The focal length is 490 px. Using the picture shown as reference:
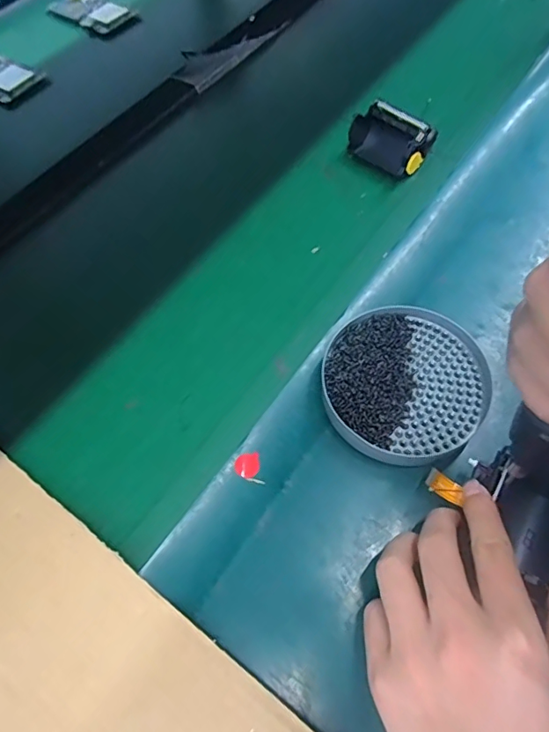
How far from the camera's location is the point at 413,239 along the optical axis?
0.42 m

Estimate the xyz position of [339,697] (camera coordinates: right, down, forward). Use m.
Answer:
(0.035, 0.181, 0.264)

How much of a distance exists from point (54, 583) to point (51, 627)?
24 millimetres

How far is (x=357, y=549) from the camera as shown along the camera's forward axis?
0.989 feet

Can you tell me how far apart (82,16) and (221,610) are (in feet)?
2.41

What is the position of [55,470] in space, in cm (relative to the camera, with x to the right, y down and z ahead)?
(-15.0, 7.2, 34.0)

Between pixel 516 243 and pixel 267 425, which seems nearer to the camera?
pixel 267 425

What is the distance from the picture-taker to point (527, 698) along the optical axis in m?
0.20

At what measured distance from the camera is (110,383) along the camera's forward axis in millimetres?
380

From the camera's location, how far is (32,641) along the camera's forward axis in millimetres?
283

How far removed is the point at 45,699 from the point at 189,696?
0.08m

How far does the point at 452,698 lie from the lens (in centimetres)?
20.8

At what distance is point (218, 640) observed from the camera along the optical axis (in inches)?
10.97

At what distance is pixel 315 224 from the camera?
1.481ft

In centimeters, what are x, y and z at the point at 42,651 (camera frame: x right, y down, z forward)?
(-13.2, 16.2, 28.0)

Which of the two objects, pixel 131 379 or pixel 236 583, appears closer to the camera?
pixel 236 583

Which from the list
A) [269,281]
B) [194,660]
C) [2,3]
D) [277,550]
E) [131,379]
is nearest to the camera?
[194,660]

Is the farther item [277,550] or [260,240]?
[260,240]

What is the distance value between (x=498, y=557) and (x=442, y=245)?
265 millimetres

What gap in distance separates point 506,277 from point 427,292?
0.07 metres

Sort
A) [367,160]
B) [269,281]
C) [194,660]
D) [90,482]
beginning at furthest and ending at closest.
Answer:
[367,160]
[269,281]
[90,482]
[194,660]

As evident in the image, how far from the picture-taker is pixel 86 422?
1.187 feet

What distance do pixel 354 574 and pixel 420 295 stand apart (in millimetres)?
216
